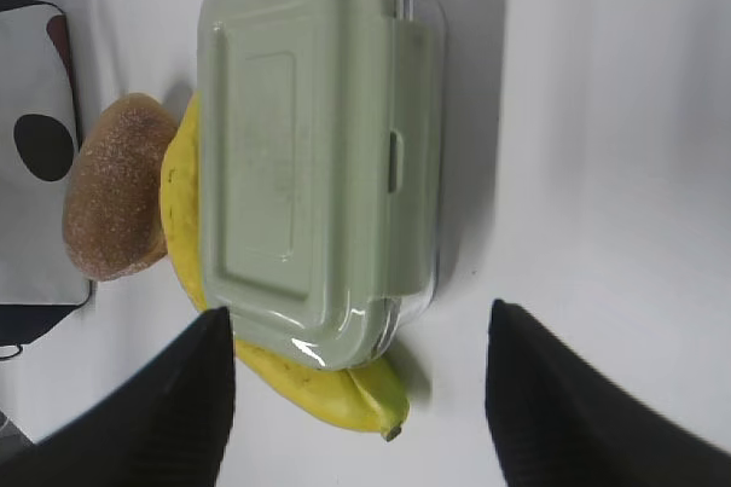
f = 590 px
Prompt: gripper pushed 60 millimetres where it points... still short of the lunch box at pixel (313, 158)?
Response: Yes.

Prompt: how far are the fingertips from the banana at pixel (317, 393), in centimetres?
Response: About 12.6 centimetres.

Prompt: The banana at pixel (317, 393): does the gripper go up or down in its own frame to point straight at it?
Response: Down.

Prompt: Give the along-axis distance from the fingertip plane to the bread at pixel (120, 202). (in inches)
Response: About 7.7 inches.

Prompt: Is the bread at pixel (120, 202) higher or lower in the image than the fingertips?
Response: Higher.

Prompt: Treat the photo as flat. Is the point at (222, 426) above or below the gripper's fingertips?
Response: Below.

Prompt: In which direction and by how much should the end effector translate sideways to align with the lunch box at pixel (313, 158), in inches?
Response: 0.5 inches left.

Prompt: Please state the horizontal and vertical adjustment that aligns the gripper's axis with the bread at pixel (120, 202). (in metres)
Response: 0.123 metres left and 0.049 metres down.

